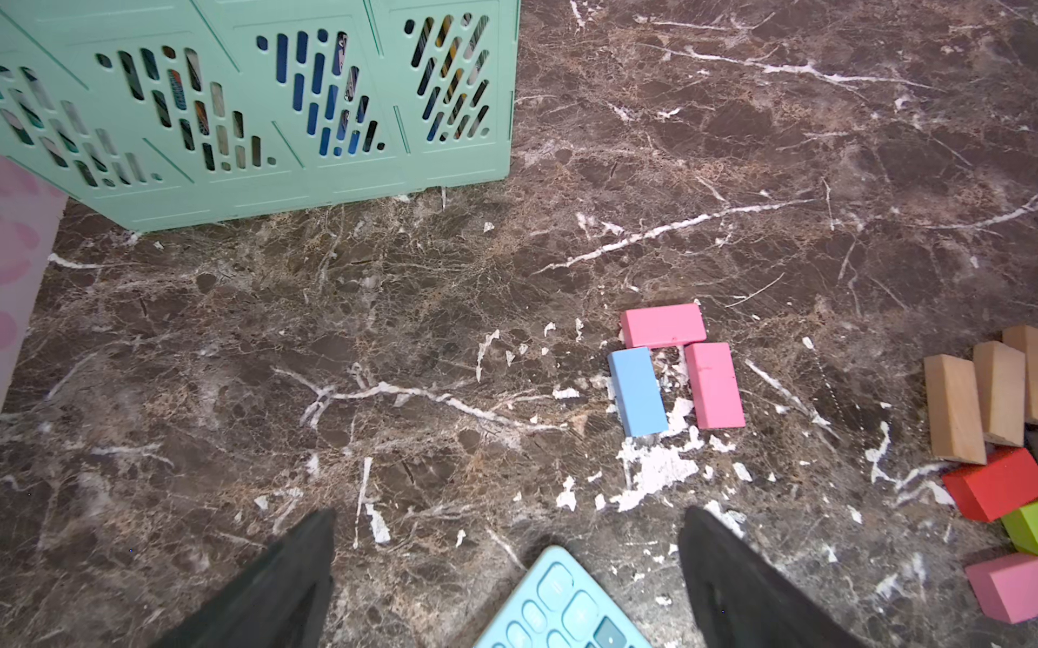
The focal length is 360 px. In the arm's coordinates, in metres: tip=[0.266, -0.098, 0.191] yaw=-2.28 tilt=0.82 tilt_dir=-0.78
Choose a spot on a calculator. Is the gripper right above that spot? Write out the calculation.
Calculator: pixel (557, 613)
Where the gripper would land: (487, 487)
Error right in the image ~ 0.045 m
Error up in the image ~ -0.069 m
Image right, in the arm's axes = (cos(yaw), sin(yaw)) = (cos(-2.28), sin(-2.28)) = (-0.651, -0.759)
Image up, in the arm's axes = (-sin(yaw), cos(yaw)) = (0.759, -0.651)
Move = error right * image right + error up * image up = 0.045 * (-0.651, -0.759) + (-0.069) * (0.759, -0.651) = (-0.082, 0.011) m
Goal = tip + move = (0.266, -0.098) + (-0.082, 0.011) = (0.184, -0.087) m
Distance to move = sqrt((-0.082)**2 + 0.011**2) = 0.083 m
Lined up (within 0.02 m)? 0.083 >= 0.02, so no
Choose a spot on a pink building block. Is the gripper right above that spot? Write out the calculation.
Pink building block: pixel (708, 358)
Where the gripper would land: (487, 487)
Error right in the image ~ 0.168 m
Error up in the image ~ 0.086 m
Image right, in the arm's axes = (cos(yaw), sin(yaw)) = (cos(-2.28), sin(-2.28)) = (-0.651, -0.759)
Image up, in the arm's axes = (-sin(yaw), cos(yaw)) = (0.759, -0.651)
Move = error right * image right + error up * image up = 0.168 * (-0.651, -0.759) + 0.086 * (0.759, -0.651) = (-0.044, -0.183) m
Goal = tip + move = (0.266, -0.098) + (-0.044, -0.183) = (0.222, -0.281) m
Distance to move = sqrt((-0.044)**2 + (-0.183)**2) = 0.188 m
Lined up (within 0.02 m)? 0.188 >= 0.02, so no
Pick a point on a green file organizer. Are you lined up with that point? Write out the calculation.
Green file organizer: pixel (185, 111)
Where the gripper would land: (487, 487)
Error right in the image ~ -0.193 m
Error up in the image ~ 0.206 m
Image right, in the arm's axes = (cos(yaw), sin(yaw)) = (cos(-2.28), sin(-2.28)) = (-0.651, -0.759)
Image up, in the arm's axes = (-sin(yaw), cos(yaw)) = (0.759, -0.651)
Move = error right * image right + error up * image up = -0.193 * (-0.651, -0.759) + 0.206 * (0.759, -0.651) = (0.282, 0.012) m
Goal = tip + move = (0.266, -0.098) + (0.282, 0.012) = (0.548, -0.086) m
Distance to move = sqrt(0.282**2 + 0.012**2) = 0.282 m
Lined up (within 0.02 m)? 0.282 >= 0.02, so no
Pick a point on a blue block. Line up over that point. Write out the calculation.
Blue block: pixel (636, 385)
Where the gripper would land: (487, 487)
Error right in the image ~ 0.109 m
Error up in the image ~ 0.066 m
Image right, in the arm's axes = (cos(yaw), sin(yaw)) = (cos(-2.28), sin(-2.28)) = (-0.651, -0.759)
Image up, in the arm's axes = (-sin(yaw), cos(yaw)) = (0.759, -0.651)
Move = error right * image right + error up * image up = 0.109 * (-0.651, -0.759) + 0.066 * (0.759, -0.651) = (-0.021, -0.126) m
Goal = tip + move = (0.266, -0.098) + (-0.021, -0.126) = (0.245, -0.224) m
Distance to move = sqrt((-0.021)**2 + (-0.126)**2) = 0.128 m
Lined up already (within 0.02 m)? 0.128 >= 0.02, so no
